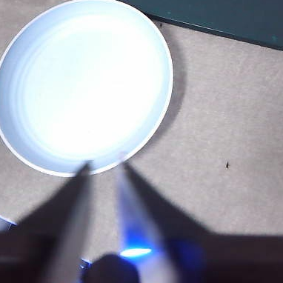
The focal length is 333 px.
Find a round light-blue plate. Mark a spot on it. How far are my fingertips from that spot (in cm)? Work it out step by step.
Where the fingertips would meet: pixel (108, 184), depth: about 12.3 cm
Round light-blue plate: pixel (83, 84), depth: about 37.7 cm
Ahead = object depth - fingertip depth = 37.7 - 12.3 = 25.4 cm
Right of the fingertips: about -2.7 cm
Down from the fingertips: about -5.2 cm
Straight-line distance = sqrt(ahead^2 + right^2 + down^2) = sqrt(25.4^2 + (-2.7)^2 + (-5.2)^2) = 26.1 cm
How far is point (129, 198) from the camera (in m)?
0.10
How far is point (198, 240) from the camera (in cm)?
5.8
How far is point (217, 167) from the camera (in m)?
0.32
